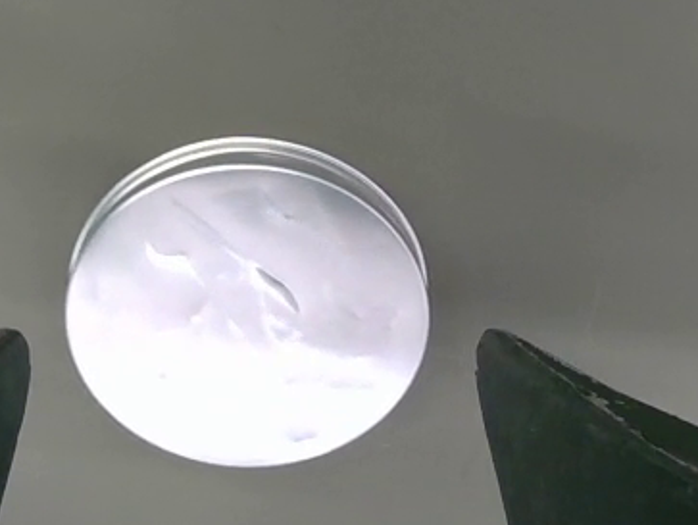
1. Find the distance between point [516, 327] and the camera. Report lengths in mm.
193 millimeters.
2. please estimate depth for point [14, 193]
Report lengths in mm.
Looks like 163 millimeters.
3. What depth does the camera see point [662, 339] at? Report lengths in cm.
19.9 centimeters.
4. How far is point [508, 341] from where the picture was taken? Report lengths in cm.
Point [508, 341] sits about 14.3 centimeters away.
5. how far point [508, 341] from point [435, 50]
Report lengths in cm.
The distance is about 6.1 centimeters.
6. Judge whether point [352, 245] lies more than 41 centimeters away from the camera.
No
